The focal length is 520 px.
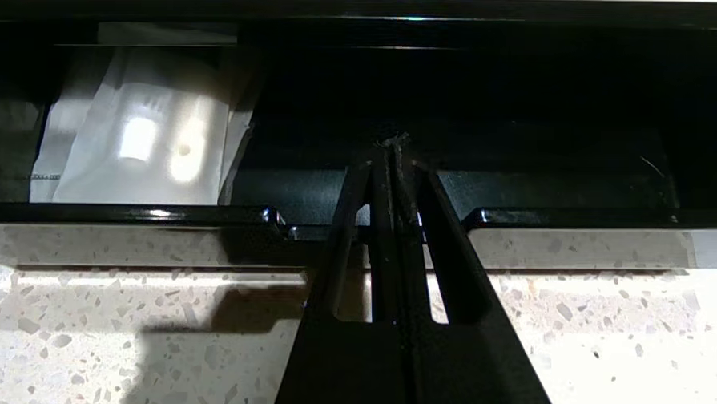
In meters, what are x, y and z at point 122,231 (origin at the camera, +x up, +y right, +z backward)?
(-0.007, -0.053, -0.116)

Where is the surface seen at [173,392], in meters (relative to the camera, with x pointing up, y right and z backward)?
(-0.055, -0.054, -0.151)

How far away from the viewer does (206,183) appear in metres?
0.147

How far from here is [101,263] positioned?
14.8cm

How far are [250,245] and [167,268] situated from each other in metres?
0.049

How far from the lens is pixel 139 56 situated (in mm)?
143

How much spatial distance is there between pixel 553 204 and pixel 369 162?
0.073 m

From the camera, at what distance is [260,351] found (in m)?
0.156

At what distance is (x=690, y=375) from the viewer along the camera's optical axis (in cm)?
15.8

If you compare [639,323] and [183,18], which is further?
[639,323]

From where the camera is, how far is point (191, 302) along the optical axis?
16.0 centimetres

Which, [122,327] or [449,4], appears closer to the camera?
[449,4]

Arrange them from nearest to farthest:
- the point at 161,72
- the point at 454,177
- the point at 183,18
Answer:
1. the point at 183,18
2. the point at 161,72
3. the point at 454,177

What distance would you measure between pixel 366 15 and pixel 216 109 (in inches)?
2.32

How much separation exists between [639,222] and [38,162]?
0.525 feet

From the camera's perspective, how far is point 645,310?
0.538 feet

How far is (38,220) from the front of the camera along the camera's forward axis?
0.110m

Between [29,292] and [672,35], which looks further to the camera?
[29,292]

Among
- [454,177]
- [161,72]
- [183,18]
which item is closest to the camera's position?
[183,18]

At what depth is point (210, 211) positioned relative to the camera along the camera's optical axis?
0.371ft

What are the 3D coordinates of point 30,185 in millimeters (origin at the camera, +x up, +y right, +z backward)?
(5, -95, -147)

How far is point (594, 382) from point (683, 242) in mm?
54

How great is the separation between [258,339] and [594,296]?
10.5 cm
